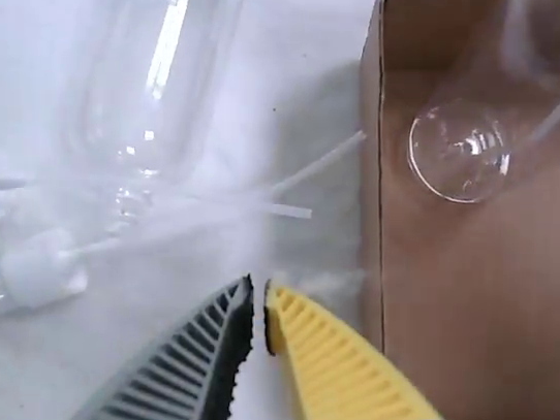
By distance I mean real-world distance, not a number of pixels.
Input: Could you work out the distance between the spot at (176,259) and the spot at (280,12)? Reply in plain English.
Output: Taking depth into account, the spot at (176,259) and the spot at (280,12) are 0.098 m apart.
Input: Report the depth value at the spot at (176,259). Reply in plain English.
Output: Measured from the camera, the spot at (176,259) is 0.164 m away.
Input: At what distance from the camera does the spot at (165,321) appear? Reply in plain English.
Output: The range from the camera to the spot at (165,321) is 0.162 m.
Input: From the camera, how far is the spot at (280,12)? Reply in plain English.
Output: The depth of the spot at (280,12) is 0.174 m.
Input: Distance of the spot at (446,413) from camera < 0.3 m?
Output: Yes
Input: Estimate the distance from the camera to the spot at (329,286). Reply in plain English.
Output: The spot at (329,286) appears at a camera distance of 0.163 m.
